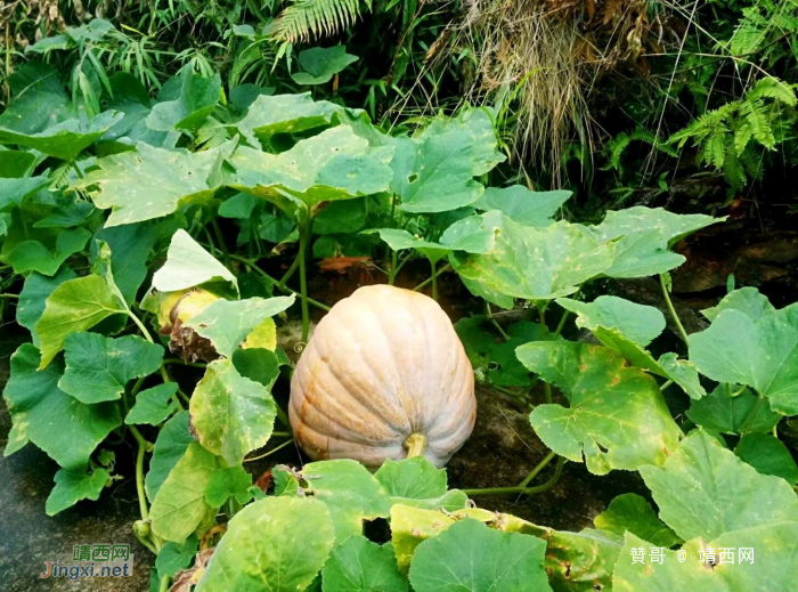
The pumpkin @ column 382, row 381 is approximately 0.3 metres in width.
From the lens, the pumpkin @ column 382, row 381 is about 1.6 metres away.
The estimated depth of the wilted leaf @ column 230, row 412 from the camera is 1.4 metres.
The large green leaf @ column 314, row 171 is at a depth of 1.7 metres.
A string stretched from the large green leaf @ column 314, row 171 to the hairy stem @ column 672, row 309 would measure 0.7 metres.
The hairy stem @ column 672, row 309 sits 1.8 metres from the camera.
